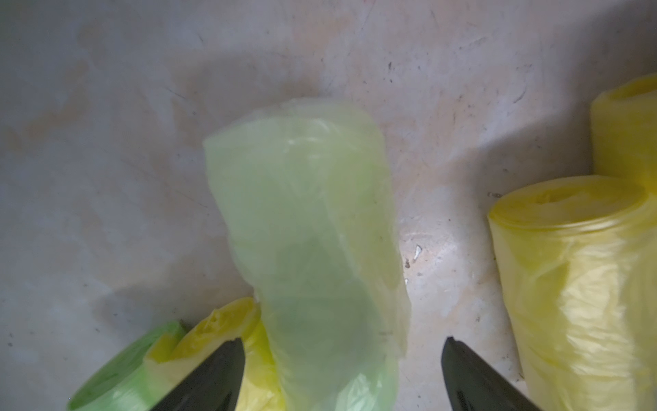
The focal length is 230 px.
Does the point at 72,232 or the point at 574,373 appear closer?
the point at 574,373

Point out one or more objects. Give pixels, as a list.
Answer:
- loose green roll (305, 232)

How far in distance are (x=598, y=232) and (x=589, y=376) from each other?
0.063 meters

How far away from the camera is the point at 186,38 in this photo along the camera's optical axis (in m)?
0.100

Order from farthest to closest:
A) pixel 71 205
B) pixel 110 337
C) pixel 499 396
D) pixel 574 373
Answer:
pixel 110 337, pixel 71 205, pixel 574 373, pixel 499 396

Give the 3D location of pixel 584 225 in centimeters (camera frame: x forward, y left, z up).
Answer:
(8.4, -9.0, -0.2)

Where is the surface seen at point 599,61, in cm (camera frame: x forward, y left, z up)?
(10.3, -11.7, 6.6)

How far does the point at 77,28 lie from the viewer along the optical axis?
3.88 inches

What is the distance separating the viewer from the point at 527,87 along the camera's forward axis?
106 millimetres

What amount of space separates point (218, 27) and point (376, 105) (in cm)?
7.5

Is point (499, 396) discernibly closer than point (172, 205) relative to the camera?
Yes

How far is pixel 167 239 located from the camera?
12.6 centimetres

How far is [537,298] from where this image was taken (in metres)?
0.096

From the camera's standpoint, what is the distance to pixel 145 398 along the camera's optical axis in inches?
4.05

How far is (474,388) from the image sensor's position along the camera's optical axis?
7.1 centimetres

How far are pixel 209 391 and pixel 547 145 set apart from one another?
0.170 meters

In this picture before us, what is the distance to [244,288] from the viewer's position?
0.135m

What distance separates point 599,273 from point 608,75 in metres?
0.086
